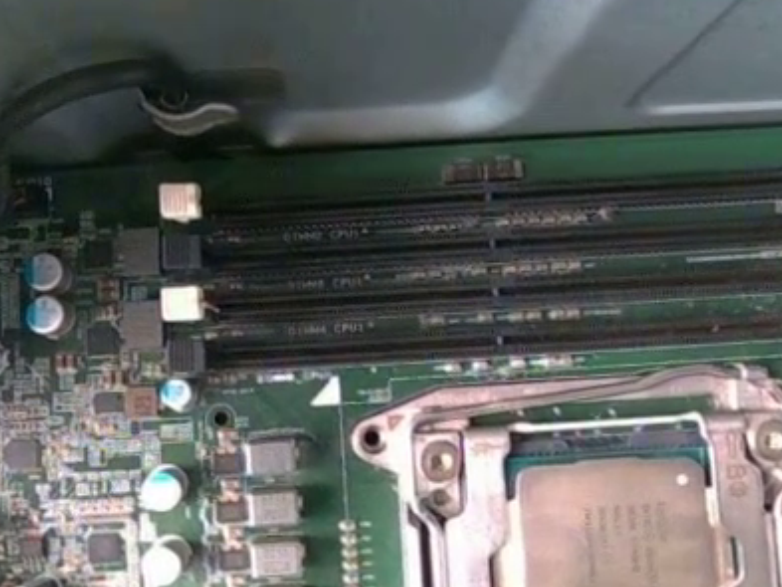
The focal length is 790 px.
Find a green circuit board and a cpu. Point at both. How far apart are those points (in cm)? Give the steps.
Green circuit board: pixel (78, 502), depth: about 16.8 cm
Cpu: pixel (613, 566), depth: about 15.8 cm
Gap in the image plane: about 11.1 cm
Depth gap = 16.8 - 15.8 = 1.0 cm
Distance = sqrt(gap in the image plane^2 + depth gap^2) = sqrt(11.1^2 + 1.0^2) = 11.1 cm
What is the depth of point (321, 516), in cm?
16.7
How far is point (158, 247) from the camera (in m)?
0.168
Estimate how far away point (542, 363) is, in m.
0.168
